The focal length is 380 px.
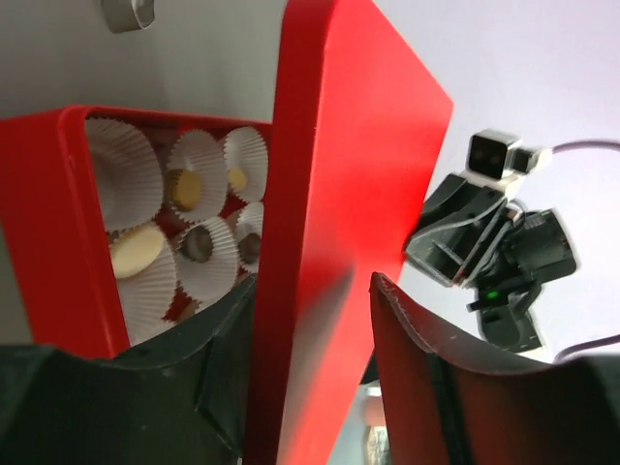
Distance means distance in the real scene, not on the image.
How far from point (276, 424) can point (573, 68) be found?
2.483 ft

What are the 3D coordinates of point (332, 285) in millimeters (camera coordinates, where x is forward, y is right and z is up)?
(122, 6, -17)

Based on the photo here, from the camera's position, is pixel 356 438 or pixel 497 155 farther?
pixel 356 438

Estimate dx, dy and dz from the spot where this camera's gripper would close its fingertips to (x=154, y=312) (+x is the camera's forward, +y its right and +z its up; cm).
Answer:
(9.2, -10.4, -3.2)

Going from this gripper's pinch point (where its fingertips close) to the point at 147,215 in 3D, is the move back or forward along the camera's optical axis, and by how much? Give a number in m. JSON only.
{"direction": "forward", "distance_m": 0.084}

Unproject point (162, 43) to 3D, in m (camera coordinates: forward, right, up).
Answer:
(0.297, -0.121, 0.150)

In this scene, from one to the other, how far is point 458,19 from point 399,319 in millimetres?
721

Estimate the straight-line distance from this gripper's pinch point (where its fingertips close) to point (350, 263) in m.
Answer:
0.02

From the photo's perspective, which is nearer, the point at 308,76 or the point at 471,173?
the point at 308,76

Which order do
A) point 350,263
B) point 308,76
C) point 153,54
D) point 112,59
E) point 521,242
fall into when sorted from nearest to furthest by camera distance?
1. point 308,76
2. point 350,263
3. point 112,59
4. point 153,54
5. point 521,242

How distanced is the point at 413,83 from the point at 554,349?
0.79 meters

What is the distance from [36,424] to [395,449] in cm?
9.4

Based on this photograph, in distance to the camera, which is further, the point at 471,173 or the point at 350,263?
the point at 471,173

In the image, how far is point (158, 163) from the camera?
251 millimetres

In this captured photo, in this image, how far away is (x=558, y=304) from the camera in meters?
0.72

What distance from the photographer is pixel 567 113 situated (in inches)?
25.30

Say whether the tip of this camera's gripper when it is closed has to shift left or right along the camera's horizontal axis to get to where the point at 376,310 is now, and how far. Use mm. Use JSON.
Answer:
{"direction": "right", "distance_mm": 21}

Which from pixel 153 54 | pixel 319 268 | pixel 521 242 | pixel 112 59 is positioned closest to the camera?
pixel 319 268

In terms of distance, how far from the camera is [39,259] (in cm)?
18.1

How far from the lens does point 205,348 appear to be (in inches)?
3.06

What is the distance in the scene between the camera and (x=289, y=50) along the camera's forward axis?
0.248ft

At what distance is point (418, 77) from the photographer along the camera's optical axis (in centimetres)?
16.1

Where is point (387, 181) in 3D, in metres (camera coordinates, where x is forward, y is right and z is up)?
(0.167, 0.032, 0.023)

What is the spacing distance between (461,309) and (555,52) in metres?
0.50

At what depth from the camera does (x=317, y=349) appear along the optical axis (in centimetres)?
12.3

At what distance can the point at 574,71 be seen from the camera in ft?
2.05

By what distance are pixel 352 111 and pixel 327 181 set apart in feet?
0.07
